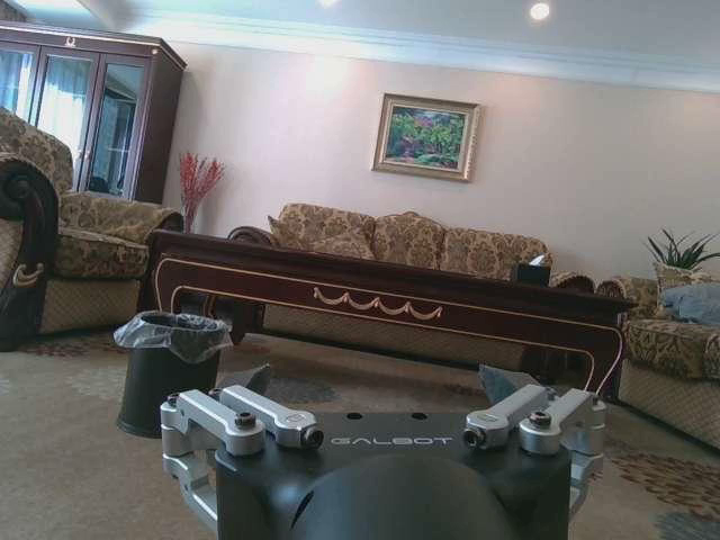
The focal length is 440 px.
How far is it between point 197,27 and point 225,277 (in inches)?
130.13

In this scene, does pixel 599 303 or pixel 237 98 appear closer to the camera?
pixel 599 303

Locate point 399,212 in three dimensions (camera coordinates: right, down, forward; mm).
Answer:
(379, -502, 3653)

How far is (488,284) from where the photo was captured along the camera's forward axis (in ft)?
4.780

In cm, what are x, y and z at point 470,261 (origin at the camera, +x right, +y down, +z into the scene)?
(85.5, -8.3, 323.5)

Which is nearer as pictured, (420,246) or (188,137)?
(420,246)

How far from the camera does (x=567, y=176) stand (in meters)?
3.508

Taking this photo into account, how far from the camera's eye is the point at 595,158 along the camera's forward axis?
3488 millimetres

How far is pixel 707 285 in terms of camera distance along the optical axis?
6.385 feet

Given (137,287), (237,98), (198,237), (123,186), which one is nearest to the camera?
(198,237)

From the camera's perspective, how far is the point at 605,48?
135.49 inches

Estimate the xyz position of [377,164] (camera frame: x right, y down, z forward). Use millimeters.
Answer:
(194, -900, 3677)

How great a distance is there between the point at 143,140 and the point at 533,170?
3129 millimetres

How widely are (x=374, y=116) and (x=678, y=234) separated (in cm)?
258.2

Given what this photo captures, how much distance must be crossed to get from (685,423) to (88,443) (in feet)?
6.651

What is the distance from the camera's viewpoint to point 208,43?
388.9 cm

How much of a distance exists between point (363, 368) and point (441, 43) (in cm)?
286.6

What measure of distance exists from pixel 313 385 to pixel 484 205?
2.417 metres

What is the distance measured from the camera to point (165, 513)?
73.6 centimetres

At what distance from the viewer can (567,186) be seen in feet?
11.500

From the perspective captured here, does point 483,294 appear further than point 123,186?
No

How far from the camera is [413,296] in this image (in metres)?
1.546

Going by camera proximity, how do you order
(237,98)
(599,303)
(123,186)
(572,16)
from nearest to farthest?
1. (599,303)
2. (572,16)
3. (123,186)
4. (237,98)
